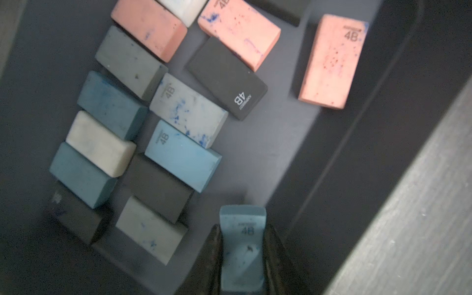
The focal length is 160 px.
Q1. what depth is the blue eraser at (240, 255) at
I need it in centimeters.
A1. 8.5 centimeters

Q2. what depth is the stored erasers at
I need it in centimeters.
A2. 10.3 centimeters

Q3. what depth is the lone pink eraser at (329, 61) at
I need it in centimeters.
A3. 9.3 centimeters

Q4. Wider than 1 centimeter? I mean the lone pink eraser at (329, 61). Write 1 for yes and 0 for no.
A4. 1

